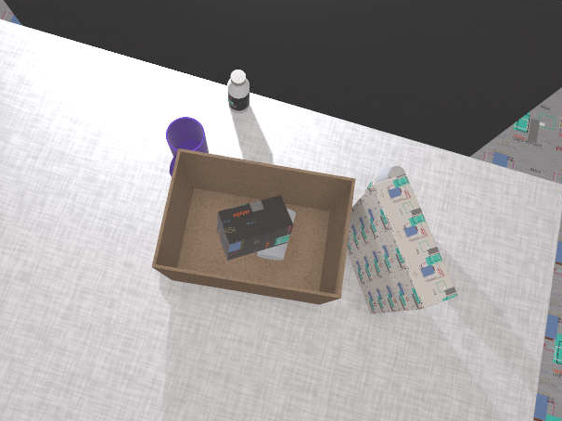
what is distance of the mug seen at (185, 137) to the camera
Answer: Approximately 1010 mm.
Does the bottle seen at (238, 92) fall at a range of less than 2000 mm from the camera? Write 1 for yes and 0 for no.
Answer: 1
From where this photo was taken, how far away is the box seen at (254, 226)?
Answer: Approximately 826 mm.
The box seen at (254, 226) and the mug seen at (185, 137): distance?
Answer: Approximately 302 mm.
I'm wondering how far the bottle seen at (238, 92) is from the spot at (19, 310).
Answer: Approximately 604 mm.
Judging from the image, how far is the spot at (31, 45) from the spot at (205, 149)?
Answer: Approximately 480 mm.
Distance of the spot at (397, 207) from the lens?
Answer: Approximately 720 mm.
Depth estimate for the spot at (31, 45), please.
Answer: Approximately 1056 mm.
